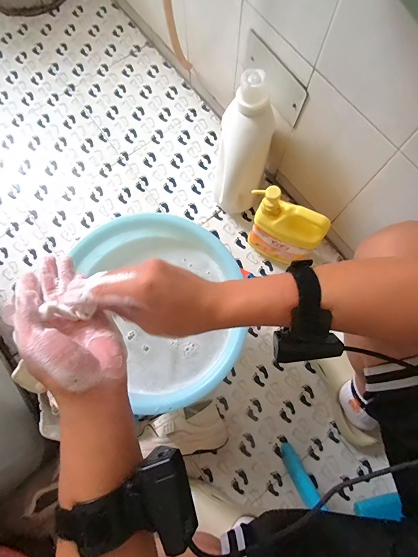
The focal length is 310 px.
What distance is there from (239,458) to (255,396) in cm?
14.3

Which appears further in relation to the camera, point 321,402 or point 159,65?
point 159,65

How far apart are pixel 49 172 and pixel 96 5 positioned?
0.612 meters

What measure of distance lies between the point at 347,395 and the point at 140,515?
0.528 metres

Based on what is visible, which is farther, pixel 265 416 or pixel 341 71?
pixel 265 416

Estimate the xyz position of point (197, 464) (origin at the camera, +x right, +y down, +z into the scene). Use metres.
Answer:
(-0.027, 0.428, 0.711)

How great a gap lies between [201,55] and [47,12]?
2.065ft

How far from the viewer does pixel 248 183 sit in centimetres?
72.3

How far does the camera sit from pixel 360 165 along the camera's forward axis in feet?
1.969

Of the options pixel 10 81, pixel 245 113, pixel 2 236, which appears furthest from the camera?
pixel 10 81

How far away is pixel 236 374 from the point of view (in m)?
0.764

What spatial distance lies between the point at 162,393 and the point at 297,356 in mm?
280

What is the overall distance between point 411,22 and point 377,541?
62.4 cm

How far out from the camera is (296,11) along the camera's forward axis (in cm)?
50.0

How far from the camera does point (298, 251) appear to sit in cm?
70.7

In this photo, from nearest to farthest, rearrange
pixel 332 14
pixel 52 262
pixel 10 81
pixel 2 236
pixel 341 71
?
pixel 52 262, pixel 332 14, pixel 341 71, pixel 2 236, pixel 10 81

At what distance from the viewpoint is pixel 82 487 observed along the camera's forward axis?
237 mm

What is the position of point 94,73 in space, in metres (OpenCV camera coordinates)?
(-0.356, -0.638, 0.970)

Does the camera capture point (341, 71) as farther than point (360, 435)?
No

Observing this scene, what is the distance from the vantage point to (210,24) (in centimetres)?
69.3

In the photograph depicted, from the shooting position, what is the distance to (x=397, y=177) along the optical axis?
54.8 centimetres

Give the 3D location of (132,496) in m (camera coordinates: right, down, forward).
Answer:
(-0.059, 0.169, 0.239)

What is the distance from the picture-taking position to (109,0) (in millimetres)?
1019
